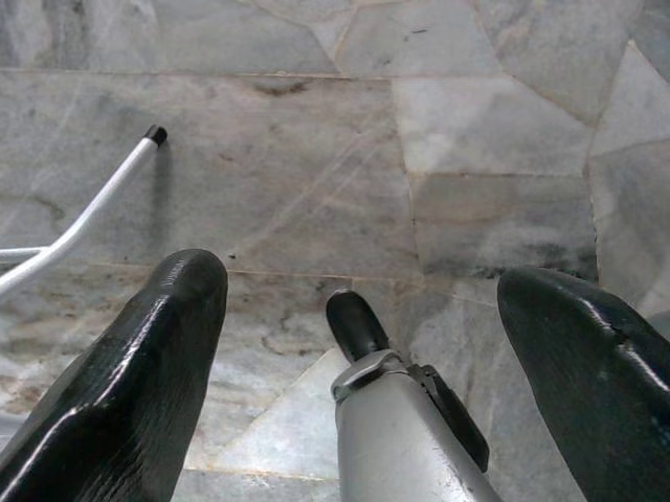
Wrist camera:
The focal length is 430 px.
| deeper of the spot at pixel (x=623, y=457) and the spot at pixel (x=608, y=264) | the spot at pixel (x=608, y=264) |
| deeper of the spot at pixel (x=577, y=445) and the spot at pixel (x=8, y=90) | the spot at pixel (x=8, y=90) |
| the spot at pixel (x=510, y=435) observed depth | 63.5 cm |
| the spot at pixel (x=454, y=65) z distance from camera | 67.5 cm |
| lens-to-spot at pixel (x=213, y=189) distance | 67.5 cm |
